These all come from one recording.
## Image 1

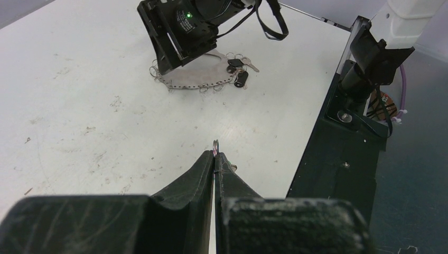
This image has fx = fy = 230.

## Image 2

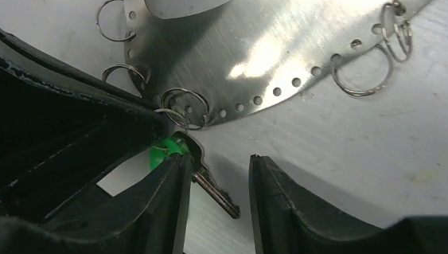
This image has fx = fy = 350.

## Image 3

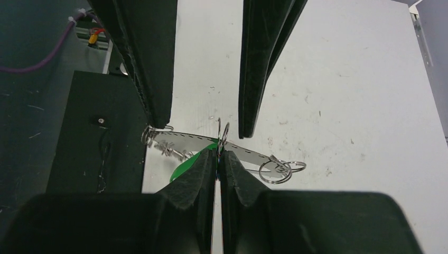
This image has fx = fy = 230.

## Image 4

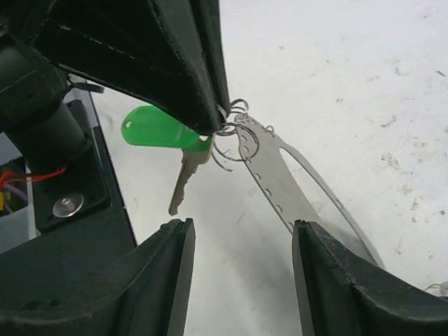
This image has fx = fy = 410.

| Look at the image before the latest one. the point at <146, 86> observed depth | 9 centimetres. |
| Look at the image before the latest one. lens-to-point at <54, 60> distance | 39 centimetres. |
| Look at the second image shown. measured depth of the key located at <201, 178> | 18 centimetres. |
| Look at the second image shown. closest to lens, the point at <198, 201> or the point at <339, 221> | The point at <339, 221>. |
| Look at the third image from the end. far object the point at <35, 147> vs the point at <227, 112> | The point at <227, 112>. |
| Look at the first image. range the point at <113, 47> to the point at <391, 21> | 53 centimetres. |
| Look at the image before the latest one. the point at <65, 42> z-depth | 40 centimetres. |
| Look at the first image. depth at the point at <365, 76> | 42 centimetres. |
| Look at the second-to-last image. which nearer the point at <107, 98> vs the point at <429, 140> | The point at <107, 98>. |
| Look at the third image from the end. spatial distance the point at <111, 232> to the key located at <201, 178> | 11 centimetres. |
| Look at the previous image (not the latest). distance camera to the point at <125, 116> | 39 centimetres. |
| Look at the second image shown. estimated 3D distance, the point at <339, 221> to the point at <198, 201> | 11 centimetres. |
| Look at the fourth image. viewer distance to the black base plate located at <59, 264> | 35 centimetres. |
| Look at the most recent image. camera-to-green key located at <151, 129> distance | 20 centimetres. |
